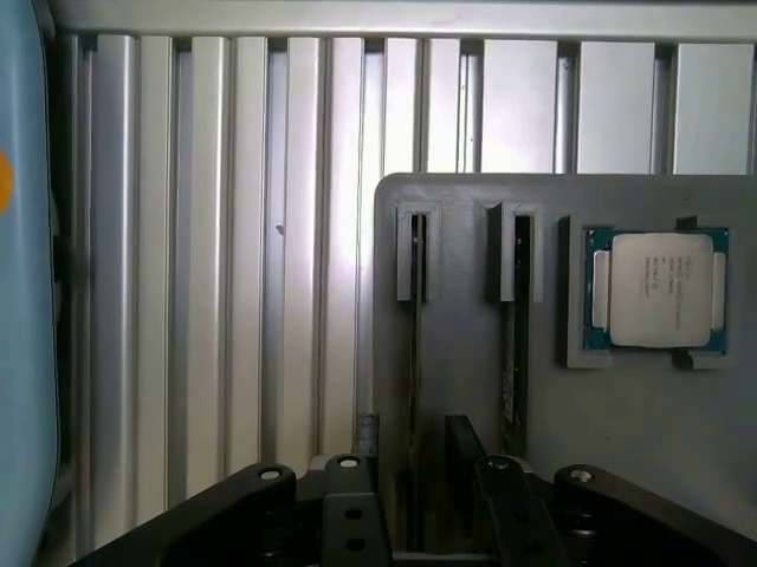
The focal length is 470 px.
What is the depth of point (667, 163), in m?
0.192
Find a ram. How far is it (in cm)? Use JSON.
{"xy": [515, 343], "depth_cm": 17.8}
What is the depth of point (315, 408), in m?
0.200
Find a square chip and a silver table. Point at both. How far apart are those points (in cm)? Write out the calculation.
Square chip: pixel (660, 289), depth ≈ 17.1 cm
Silver table: pixel (235, 297), depth ≈ 19.9 cm
Offset in the image plane ≈ 16.5 cm
Depth offset = 19.9 - 17.1 = 2.8 cm
Straight-line distance = √(offset in the image plane² + depth offset²) = √(16.5² + 2.8²) = 16.7 cm
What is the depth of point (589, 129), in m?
0.191
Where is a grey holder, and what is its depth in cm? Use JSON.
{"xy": [638, 448], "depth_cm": 18.5}
